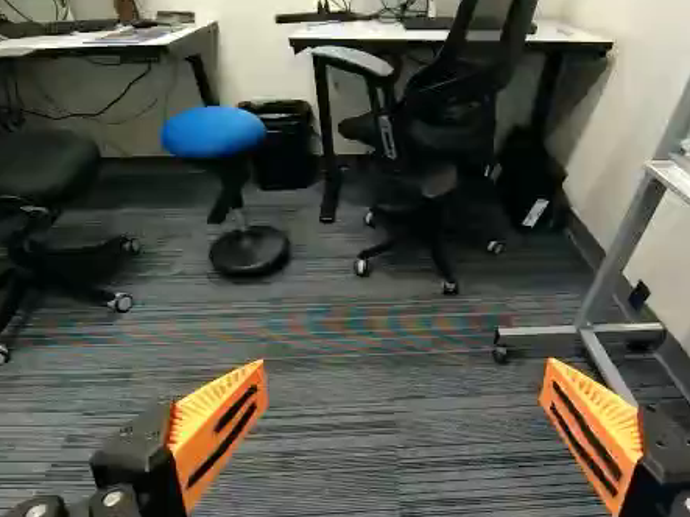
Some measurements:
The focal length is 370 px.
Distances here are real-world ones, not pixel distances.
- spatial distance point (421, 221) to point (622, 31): 105 centimeters
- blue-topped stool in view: Yes
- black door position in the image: Not in this picture
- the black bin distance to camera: 205 centimeters
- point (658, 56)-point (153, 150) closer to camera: Point (658, 56)
